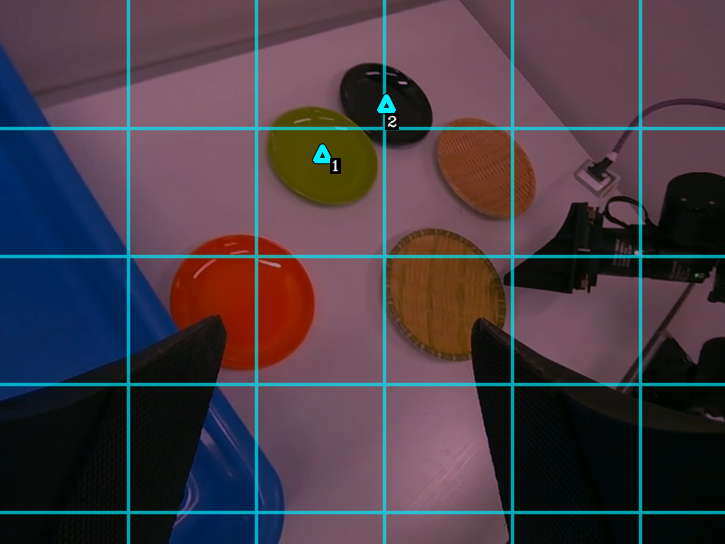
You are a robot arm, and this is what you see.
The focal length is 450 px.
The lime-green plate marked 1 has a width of 6 inches.
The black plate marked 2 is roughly 6 inches across.
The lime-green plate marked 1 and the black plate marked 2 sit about 6 inches from each other.
